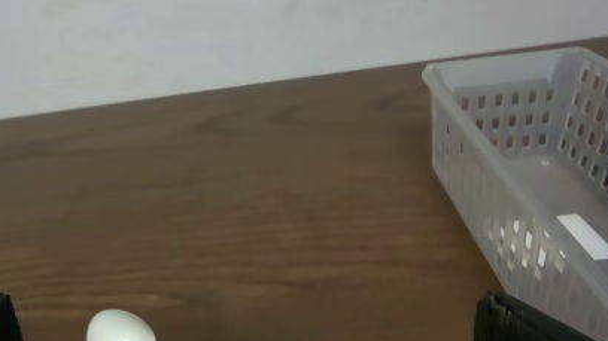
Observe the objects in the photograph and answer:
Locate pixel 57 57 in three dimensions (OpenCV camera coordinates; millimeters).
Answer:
(-300, -138, 551)

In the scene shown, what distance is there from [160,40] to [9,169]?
0.741 feet

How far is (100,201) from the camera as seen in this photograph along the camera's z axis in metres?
0.416

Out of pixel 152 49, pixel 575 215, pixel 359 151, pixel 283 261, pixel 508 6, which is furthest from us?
pixel 508 6

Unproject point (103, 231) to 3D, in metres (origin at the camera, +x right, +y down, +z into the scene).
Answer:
(-0.164, 0.050, 0.381)

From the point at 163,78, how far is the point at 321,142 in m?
0.237

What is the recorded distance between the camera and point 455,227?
37.0cm

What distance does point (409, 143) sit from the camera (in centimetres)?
47.3

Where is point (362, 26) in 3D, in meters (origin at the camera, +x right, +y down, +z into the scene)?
(0.071, -0.179, 0.604)

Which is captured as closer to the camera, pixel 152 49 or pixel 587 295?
pixel 587 295

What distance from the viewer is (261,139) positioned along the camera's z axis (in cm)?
49.3

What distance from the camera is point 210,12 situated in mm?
557

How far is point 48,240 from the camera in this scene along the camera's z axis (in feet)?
1.230

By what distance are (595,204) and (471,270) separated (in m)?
0.118

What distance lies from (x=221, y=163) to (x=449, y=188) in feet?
0.668

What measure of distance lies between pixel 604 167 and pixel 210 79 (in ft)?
1.369

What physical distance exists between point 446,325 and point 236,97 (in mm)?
378

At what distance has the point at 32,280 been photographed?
0.337 metres

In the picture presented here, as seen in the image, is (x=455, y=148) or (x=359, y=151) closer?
(x=455, y=148)

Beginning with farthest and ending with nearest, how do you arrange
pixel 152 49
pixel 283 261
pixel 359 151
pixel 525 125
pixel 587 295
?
pixel 152 49 → pixel 359 151 → pixel 525 125 → pixel 283 261 → pixel 587 295

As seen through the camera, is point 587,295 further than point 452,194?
No

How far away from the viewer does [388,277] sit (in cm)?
33.1

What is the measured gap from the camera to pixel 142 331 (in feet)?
0.962
